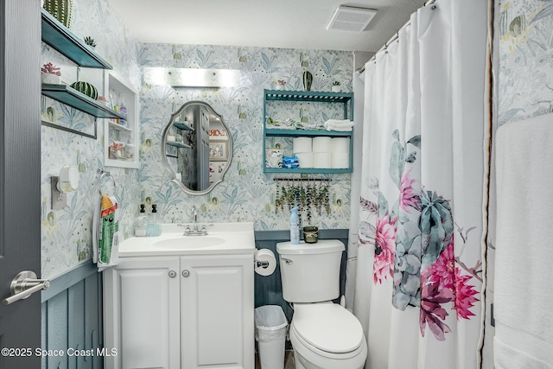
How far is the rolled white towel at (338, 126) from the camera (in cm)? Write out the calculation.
Edge pixels: (323, 125), (353, 125)
True span ≈ 21.3 cm
Apparent span = 353 - 323 = 30 px
Focal length ≈ 310 px
Distance from the camera = focal length * true span / apparent span = 310 * 21.3 / 30 = 220.1 cm
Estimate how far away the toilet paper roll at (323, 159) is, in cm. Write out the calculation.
Edge pixels: (312, 160), (331, 160)
True span ≈ 13.4 cm
Apparent span = 331 - 312 = 19 px
Distance from the camera = focal length * true span / apparent span = 310 * 13.4 / 19 = 218.6 cm
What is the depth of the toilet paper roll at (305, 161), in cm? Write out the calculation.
Edge pixels: (295, 154), (312, 154)
True span ≈ 13.0 cm
Apparent span = 312 - 295 = 17 px
Distance from the camera = focal length * true span / apparent span = 310 * 13.0 / 17 = 237.1 cm
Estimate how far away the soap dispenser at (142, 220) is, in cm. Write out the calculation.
Edge pixels: (142, 203), (139, 236)
True span ≈ 23.1 cm
Apparent span = sqrt((142 - 139)^2 + (236 - 203)^2) = 33 px
Distance from the camera = focal length * true span / apparent span = 310 * 23.1 / 33 = 217.0 cm
